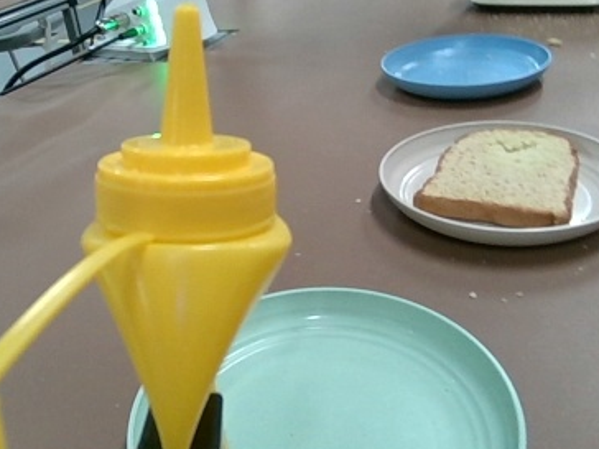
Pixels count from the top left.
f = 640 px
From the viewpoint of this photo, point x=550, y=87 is 76 cm away.
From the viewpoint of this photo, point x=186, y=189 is 12 cm away.
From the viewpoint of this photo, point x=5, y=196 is 63 cm away.
